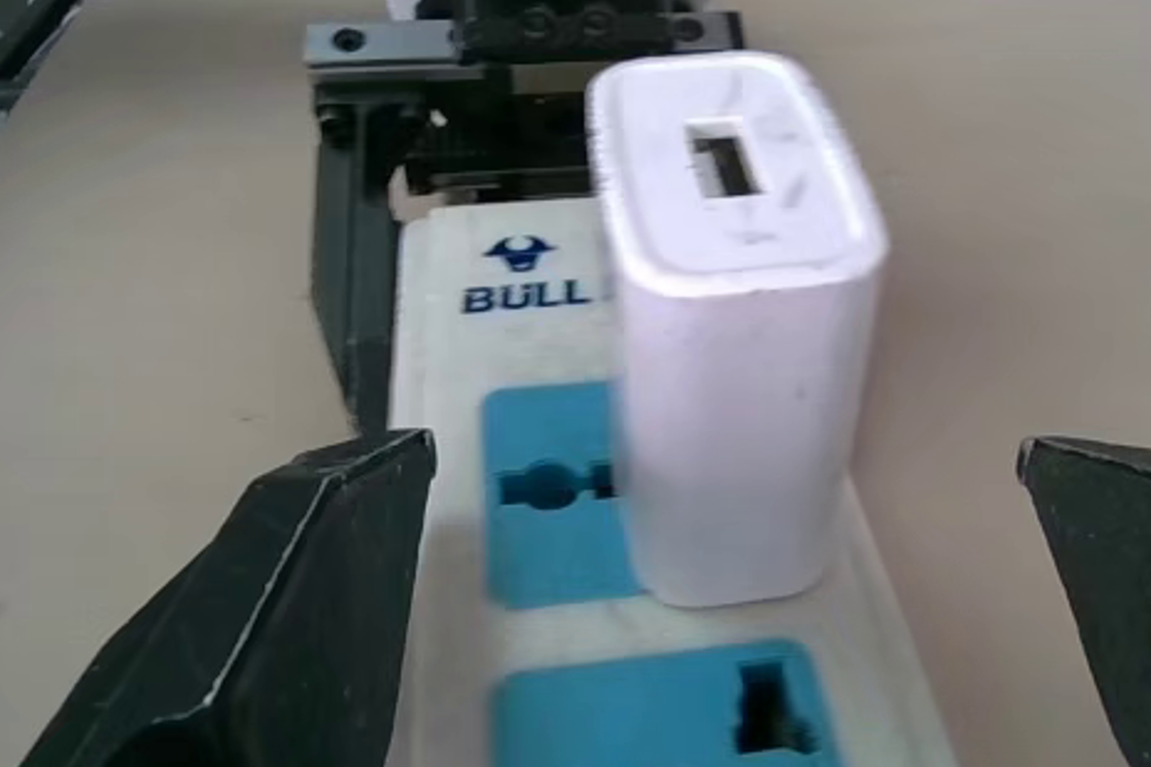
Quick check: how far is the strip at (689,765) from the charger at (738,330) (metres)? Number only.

0.045

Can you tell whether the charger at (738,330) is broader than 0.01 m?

Yes.

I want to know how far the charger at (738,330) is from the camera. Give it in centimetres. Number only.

9.3

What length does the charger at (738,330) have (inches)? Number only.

2.6

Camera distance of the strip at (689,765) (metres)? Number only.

0.100

